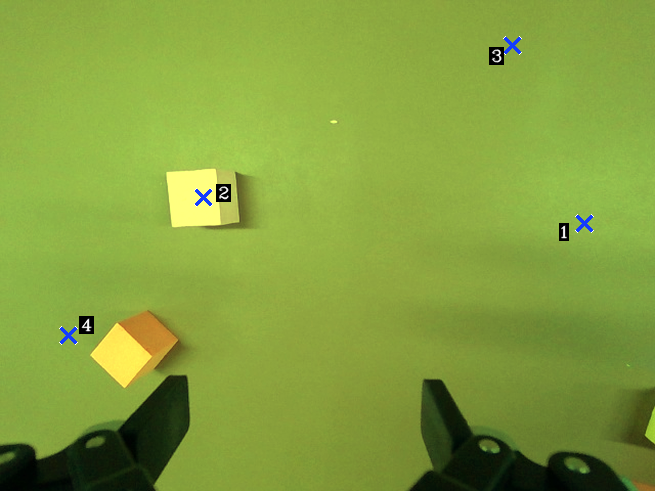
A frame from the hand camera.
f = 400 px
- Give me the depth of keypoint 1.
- 446 mm
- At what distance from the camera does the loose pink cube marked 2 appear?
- 443 mm
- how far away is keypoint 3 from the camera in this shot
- 435 mm
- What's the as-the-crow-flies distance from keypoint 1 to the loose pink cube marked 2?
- 431 mm
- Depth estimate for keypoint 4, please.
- 554 mm
